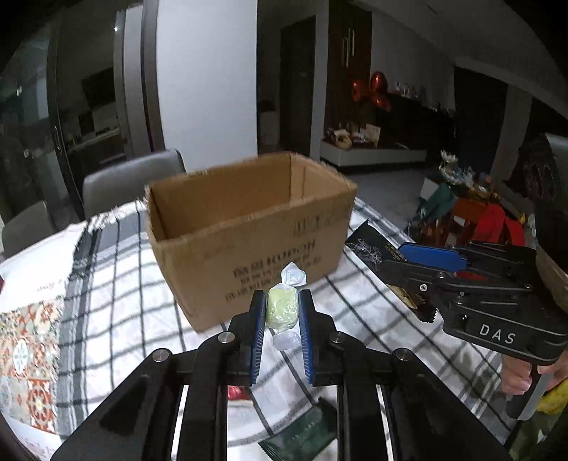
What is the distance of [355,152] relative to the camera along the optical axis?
7.278 ft

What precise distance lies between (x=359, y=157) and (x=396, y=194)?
0.605 m

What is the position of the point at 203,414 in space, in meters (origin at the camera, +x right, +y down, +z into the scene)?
(-0.022, 0.048, 0.044)

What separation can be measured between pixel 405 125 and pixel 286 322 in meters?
3.493

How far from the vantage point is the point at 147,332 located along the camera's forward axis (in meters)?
0.247

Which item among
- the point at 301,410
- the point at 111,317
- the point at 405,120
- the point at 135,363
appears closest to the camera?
the point at 301,410

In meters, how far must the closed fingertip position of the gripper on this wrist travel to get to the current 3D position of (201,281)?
0.107

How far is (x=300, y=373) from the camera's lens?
0.221 meters

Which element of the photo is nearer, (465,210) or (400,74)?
(465,210)

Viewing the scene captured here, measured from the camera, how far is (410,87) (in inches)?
89.77

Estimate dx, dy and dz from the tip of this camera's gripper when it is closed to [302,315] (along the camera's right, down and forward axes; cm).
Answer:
(1.1, 0.1, -3.1)

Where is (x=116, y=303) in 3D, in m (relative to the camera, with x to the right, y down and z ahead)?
(-0.273, 0.104, 0.275)

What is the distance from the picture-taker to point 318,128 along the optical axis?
7.956 feet

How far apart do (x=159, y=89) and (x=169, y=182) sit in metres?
1.122

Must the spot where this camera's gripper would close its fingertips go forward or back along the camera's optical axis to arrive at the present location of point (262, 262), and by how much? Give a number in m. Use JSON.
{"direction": "forward", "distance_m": 0.104}

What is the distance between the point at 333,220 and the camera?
256mm

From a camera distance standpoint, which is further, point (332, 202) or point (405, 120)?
point (405, 120)

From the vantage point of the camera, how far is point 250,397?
19.1cm

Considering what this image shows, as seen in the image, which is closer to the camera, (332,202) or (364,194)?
(332,202)

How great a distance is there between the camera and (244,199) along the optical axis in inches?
13.61

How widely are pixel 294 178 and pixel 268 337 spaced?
254mm

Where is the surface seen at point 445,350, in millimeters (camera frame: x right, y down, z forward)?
(240, 160, 222)

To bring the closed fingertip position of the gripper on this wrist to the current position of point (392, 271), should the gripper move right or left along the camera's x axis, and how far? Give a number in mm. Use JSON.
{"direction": "right", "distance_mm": 76}

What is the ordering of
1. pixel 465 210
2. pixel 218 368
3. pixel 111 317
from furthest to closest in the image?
pixel 465 210, pixel 111 317, pixel 218 368

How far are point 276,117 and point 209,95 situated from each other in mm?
2438

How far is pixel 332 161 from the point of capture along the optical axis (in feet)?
7.658

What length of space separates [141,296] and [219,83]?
1257 mm
